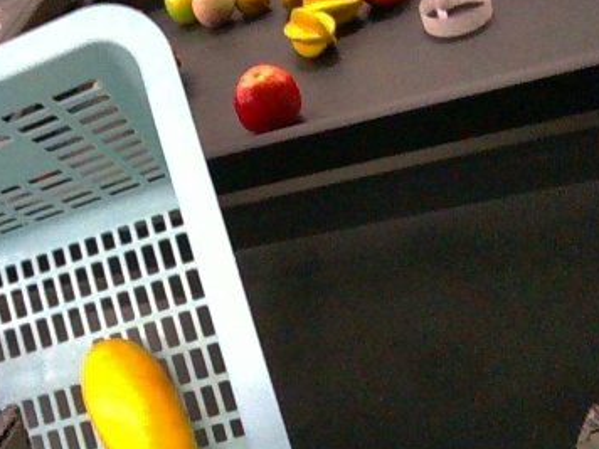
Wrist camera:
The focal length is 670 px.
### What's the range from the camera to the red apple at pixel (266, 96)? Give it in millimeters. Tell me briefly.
It's roughly 933 mm from the lens.

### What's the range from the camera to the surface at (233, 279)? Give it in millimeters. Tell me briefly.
It's roughly 277 mm from the lens.

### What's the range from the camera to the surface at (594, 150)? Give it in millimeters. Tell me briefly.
It's roughly 681 mm from the lens.

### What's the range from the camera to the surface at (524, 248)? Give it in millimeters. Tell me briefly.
It's roughly 662 mm from the lens.

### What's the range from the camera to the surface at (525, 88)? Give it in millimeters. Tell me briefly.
It's roughly 756 mm from the lens.

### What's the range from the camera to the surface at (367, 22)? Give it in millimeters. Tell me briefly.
It's roughly 1101 mm from the lens.

